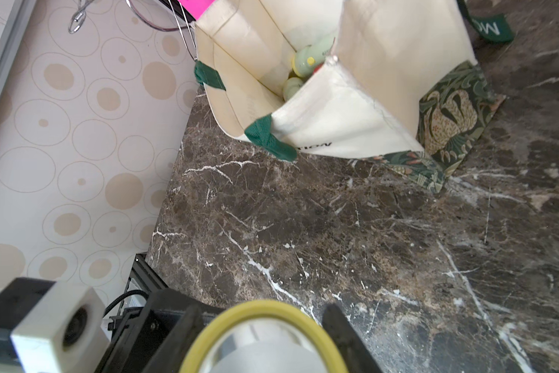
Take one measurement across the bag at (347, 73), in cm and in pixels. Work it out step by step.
Physical span: about 31.4 cm
Opposite edges: (195, 73), (482, 73)
Span in pixels = 482 - 195 = 287 px
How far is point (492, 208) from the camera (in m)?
0.275
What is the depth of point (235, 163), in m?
0.588
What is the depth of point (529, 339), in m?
0.235
